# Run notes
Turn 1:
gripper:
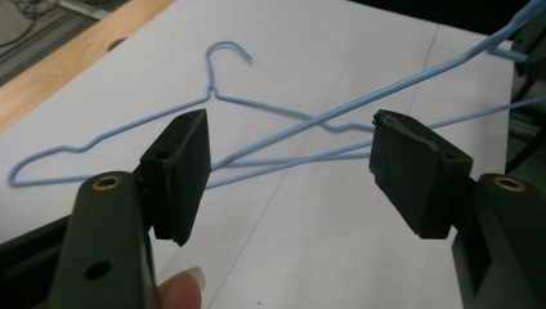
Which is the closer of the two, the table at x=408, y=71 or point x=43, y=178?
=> point x=43, y=178
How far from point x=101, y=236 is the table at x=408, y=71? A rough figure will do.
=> ~40 cm
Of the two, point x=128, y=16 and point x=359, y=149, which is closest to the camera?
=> point x=359, y=149
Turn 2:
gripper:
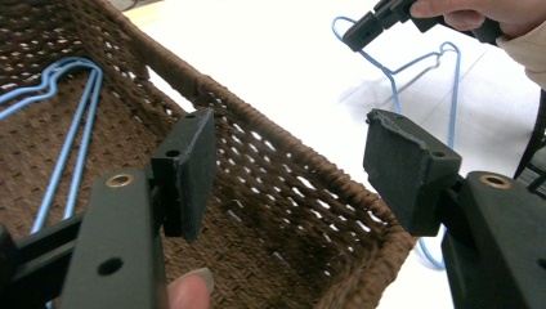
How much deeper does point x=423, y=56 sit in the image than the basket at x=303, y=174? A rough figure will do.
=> ~29 cm
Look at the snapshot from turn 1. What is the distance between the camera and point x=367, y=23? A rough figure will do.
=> ~42 cm
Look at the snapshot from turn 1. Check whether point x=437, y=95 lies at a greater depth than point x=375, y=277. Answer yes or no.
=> yes
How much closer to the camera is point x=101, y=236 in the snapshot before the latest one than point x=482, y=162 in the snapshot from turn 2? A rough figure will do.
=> 26 cm
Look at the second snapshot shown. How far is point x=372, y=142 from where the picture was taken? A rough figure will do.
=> ~11 cm
